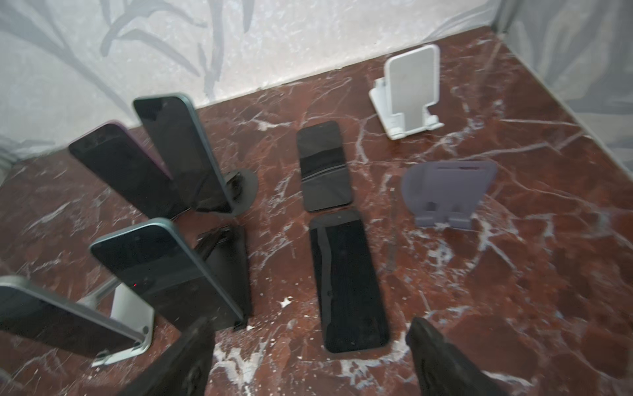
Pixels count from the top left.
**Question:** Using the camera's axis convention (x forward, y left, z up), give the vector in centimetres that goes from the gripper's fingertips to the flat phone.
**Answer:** (16.3, -4.9, -4.1)

